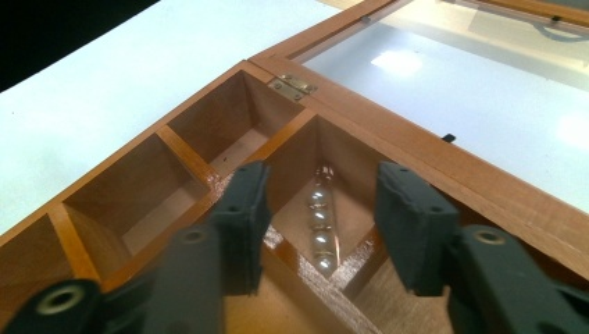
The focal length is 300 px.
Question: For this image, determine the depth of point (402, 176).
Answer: Measured from the camera, point (402, 176) is 8.8 centimeters away.

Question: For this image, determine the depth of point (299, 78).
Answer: Measured from the camera, point (299, 78) is 17.3 centimeters away.

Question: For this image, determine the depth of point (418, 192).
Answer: Measured from the camera, point (418, 192) is 7.8 centimeters away.

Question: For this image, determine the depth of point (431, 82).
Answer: Measured from the camera, point (431, 82) is 21.4 centimeters away.

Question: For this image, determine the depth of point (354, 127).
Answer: Measured from the camera, point (354, 127) is 14.4 centimeters away.

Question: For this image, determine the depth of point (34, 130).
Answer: Measured from the camera, point (34, 130) is 26.6 centimeters away.

